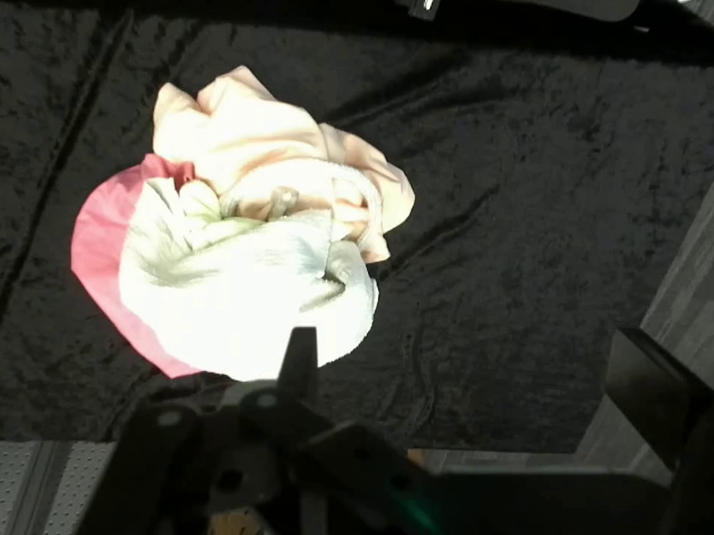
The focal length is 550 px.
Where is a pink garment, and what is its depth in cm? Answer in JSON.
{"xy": [236, 132], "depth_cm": 47.7}
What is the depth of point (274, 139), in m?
0.47
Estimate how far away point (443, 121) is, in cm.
54.3
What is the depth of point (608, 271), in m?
0.66
